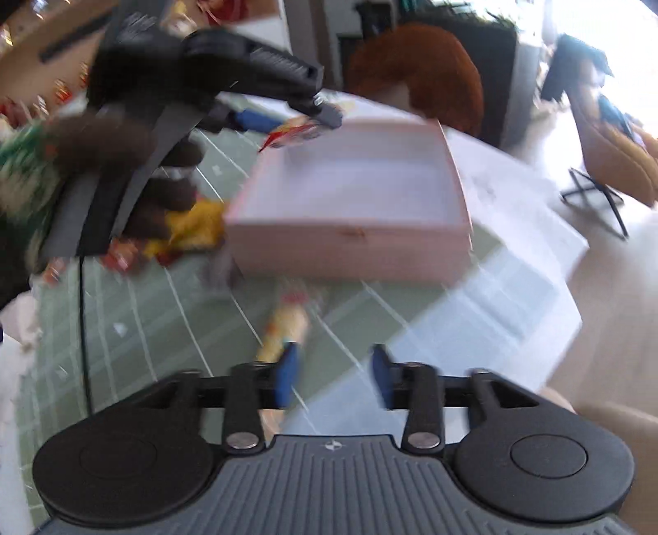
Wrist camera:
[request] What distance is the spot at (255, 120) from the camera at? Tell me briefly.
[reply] Somewhere near 22.4 cm.
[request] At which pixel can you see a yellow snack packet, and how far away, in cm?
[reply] (286, 329), 23.3 cm
